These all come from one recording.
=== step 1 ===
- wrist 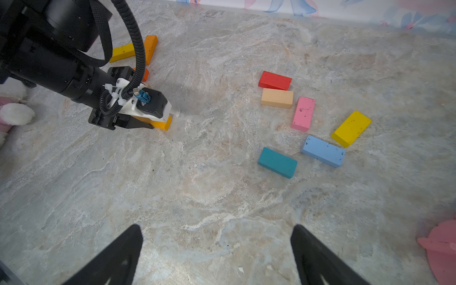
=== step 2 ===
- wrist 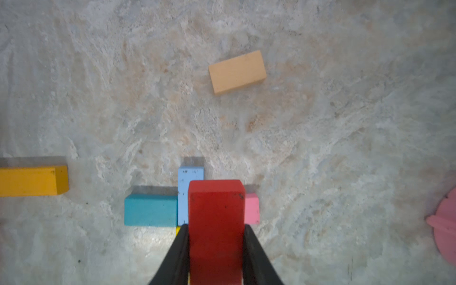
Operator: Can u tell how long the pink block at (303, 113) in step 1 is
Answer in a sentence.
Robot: The maximum extent of the pink block at (303, 113) in step 1 is roughly 6.5 centimetres.
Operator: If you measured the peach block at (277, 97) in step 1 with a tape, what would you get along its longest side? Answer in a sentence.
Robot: A ruler laid along the peach block at (277, 97) in step 1 would read about 6.1 centimetres.
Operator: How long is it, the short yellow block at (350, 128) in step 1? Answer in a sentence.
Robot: The overall length of the short yellow block at (350, 128) in step 1 works out to 6.6 centimetres.
